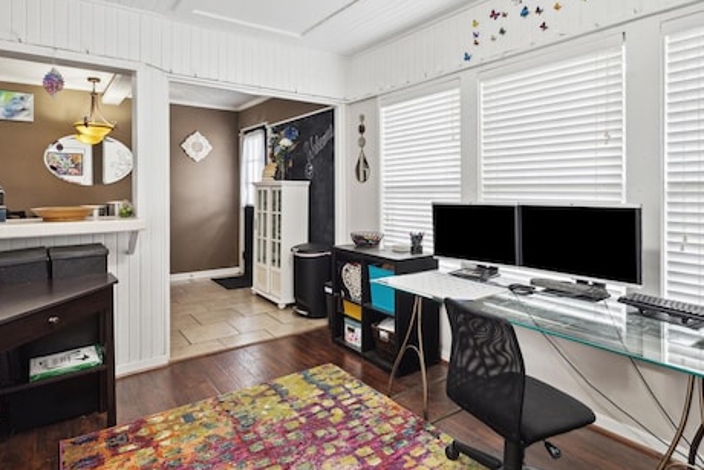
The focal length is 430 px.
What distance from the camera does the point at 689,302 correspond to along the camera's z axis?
208cm

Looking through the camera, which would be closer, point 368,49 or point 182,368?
point 182,368

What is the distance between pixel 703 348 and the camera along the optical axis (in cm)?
157

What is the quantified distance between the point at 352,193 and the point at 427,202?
1.04 metres

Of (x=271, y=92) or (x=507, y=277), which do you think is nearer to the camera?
(x=507, y=277)

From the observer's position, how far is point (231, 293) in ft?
18.3

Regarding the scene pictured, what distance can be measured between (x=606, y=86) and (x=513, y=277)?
1251 millimetres

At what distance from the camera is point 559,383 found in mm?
2684

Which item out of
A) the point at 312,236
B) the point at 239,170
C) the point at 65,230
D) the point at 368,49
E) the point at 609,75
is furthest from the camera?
the point at 239,170

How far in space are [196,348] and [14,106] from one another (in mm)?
3731

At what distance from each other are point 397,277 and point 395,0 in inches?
76.8

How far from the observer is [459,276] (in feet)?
9.33

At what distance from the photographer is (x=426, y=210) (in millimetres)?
3521

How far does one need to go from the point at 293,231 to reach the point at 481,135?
8.54 feet

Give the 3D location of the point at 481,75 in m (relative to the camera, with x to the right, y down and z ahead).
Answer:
(0.91, -1.13, 2.93)

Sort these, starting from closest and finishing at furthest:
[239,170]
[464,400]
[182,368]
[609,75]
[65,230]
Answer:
[464,400], [609,75], [65,230], [182,368], [239,170]

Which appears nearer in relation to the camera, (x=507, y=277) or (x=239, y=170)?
(x=507, y=277)

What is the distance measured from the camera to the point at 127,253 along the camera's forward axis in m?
3.18

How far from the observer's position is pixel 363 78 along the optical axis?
4011 mm

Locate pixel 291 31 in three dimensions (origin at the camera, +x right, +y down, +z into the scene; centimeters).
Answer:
(-52, -175, 351)

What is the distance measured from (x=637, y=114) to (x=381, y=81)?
216cm

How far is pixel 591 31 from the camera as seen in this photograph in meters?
2.31

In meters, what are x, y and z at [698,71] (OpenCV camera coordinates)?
(1.64, -0.78, 1.97)
